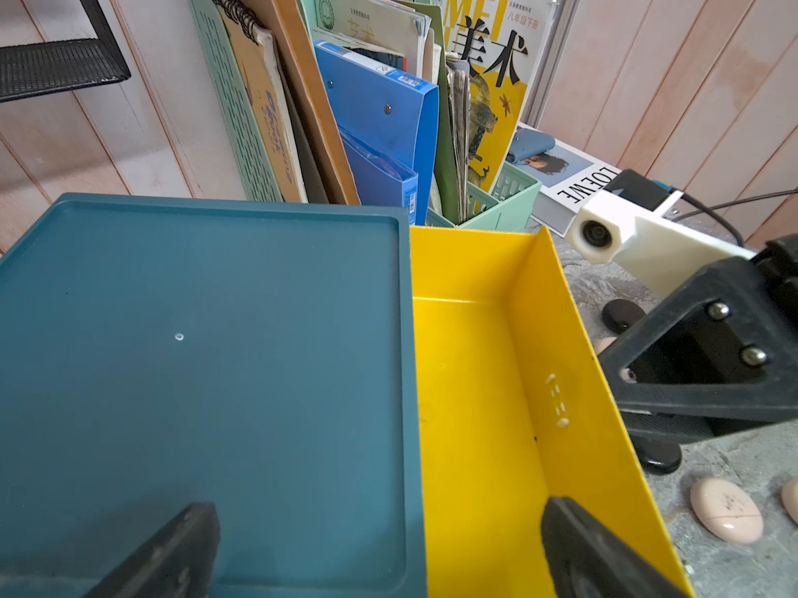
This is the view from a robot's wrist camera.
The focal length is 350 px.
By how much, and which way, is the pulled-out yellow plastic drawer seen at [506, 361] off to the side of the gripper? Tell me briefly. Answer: From here, 0.079 m right.
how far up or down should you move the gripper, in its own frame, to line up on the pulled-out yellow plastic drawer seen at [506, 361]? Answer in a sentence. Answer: The gripper should go 0.034 m down.
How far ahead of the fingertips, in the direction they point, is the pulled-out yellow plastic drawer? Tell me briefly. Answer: The pulled-out yellow plastic drawer: 0.118 m.
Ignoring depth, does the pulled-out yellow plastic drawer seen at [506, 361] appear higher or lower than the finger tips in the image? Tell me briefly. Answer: The pulled-out yellow plastic drawer seen at [506, 361] is higher in the image.
